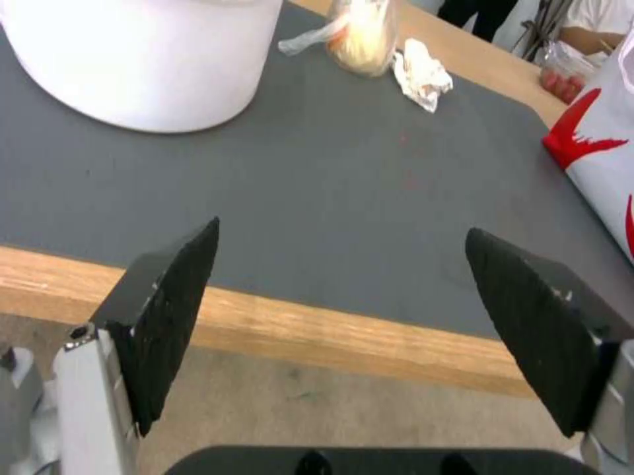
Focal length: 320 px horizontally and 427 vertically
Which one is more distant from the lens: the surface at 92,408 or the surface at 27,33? surface at 27,33
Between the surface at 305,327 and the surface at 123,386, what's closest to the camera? surface at 123,386
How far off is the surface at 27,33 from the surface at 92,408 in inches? 7.8
